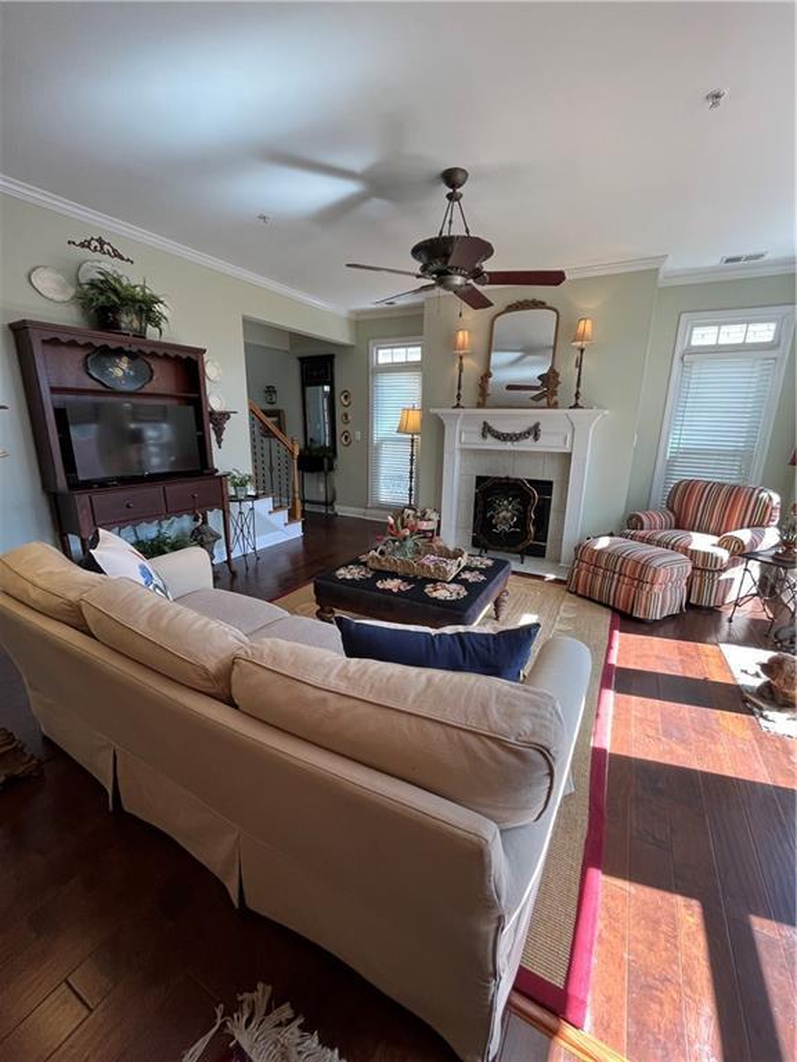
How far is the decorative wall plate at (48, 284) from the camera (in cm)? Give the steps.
Endpoints: (30, 270), (72, 300)
Real size ≈ 34.7 cm
Size in pixels = √((72 - 30)² + (300 - 270)²) = 52 px
Focal length ≈ 430 px
Depth = focal length × real size / size in pixels = 430 × 34.7 / 52 = 286.9 cm
